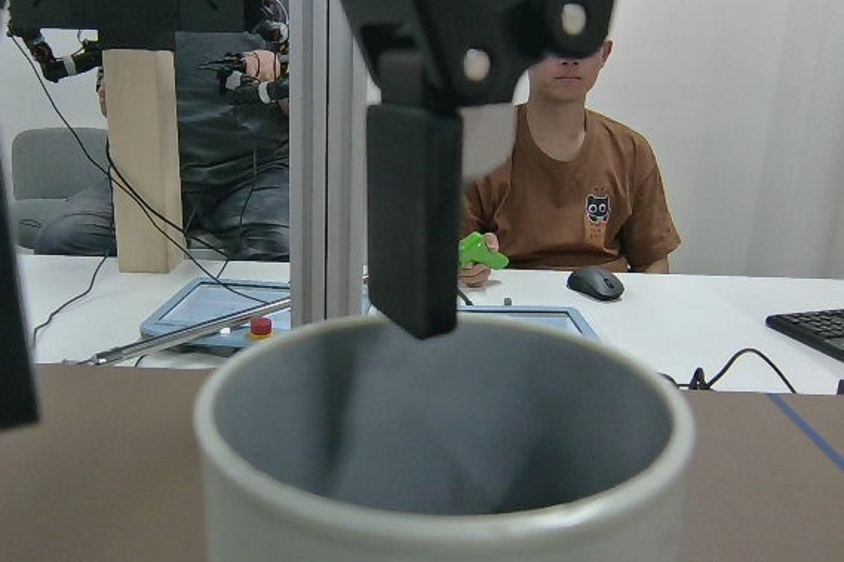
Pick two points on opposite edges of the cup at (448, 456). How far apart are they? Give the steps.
True size ≈ 7.5 cm
Endpoints: (202, 456), (690, 456)
Size in the image = 690 - 202 = 488 px
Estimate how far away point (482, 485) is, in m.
0.159
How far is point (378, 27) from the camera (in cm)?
13.9
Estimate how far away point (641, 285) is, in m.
1.244
